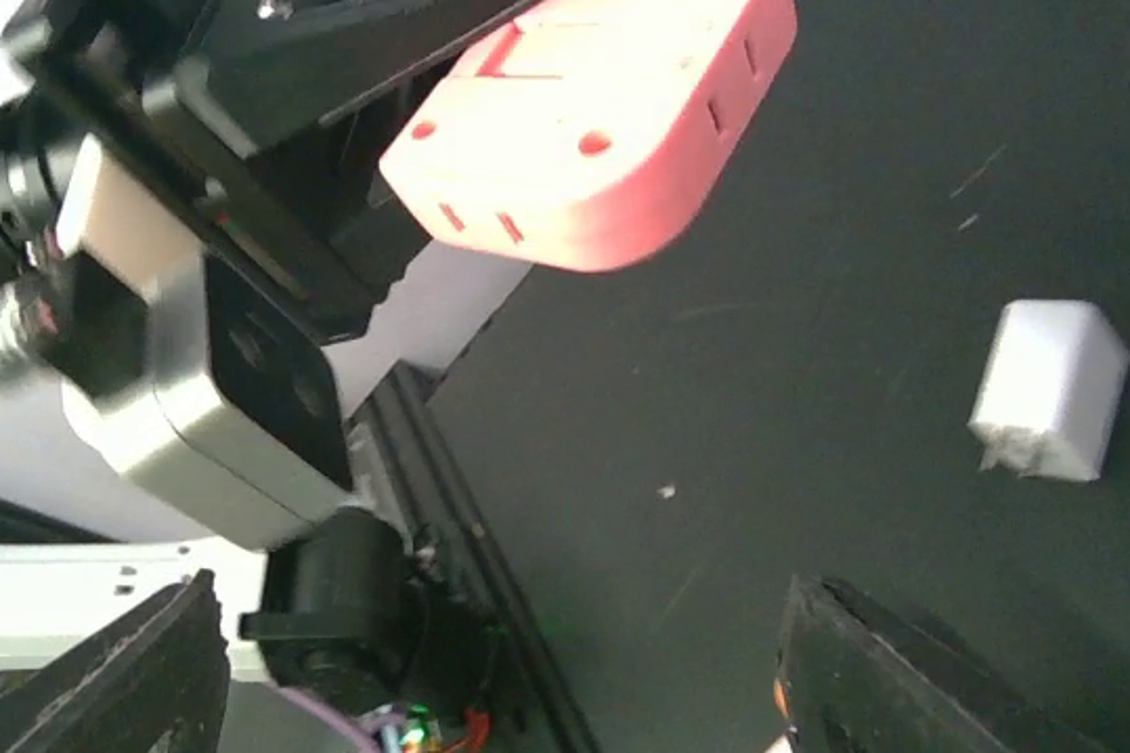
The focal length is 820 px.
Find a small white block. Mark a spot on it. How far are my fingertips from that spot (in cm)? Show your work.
Where the fingertips would meet: at (503, 621), depth ≈ 9.6 cm
Small white block: at (1055, 386), depth ≈ 28.3 cm
Ahead = object depth - fingertip depth = 28.3 - 9.6 = 18.7 cm
Right of the fingertips ≈ 19.8 cm
Down from the fingertips ≈ -1.6 cm
Straight-line distance = √(ahead² + right² + down²) = √(18.7² + 19.8² + (-1.6)²) = 27.3 cm
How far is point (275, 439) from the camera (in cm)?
13.2
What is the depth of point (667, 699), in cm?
39.0
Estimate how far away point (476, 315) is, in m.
0.75
